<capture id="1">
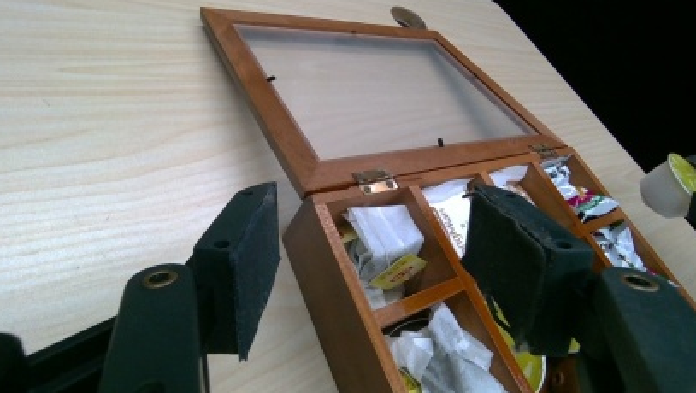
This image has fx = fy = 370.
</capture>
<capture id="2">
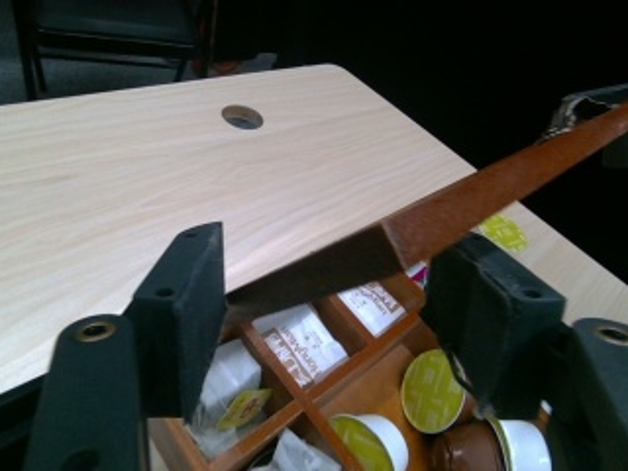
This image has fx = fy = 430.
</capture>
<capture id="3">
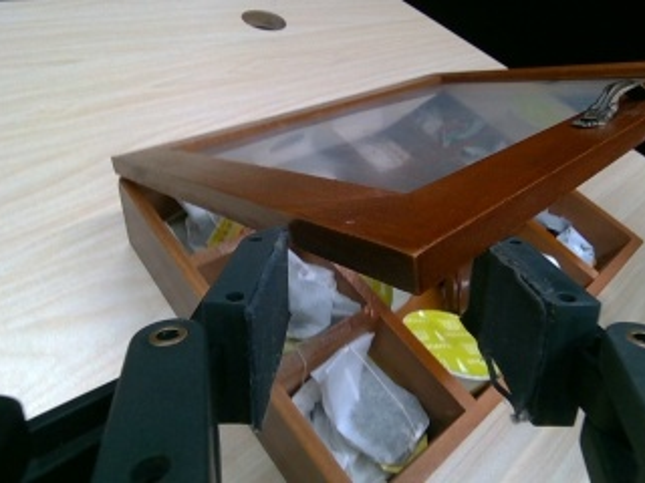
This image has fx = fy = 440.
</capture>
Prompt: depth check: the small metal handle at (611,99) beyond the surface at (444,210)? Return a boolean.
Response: true

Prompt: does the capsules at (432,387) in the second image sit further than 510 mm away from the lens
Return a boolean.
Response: false

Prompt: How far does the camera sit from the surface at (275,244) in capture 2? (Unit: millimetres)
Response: 372

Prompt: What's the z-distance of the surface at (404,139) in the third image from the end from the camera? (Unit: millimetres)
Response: 282

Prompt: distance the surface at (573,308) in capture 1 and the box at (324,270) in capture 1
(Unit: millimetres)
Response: 124

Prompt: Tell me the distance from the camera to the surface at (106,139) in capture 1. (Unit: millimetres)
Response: 207

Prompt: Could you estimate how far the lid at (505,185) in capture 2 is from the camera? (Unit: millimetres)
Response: 96

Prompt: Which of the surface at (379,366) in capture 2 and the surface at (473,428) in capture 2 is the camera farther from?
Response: surface at (379,366) in capture 2

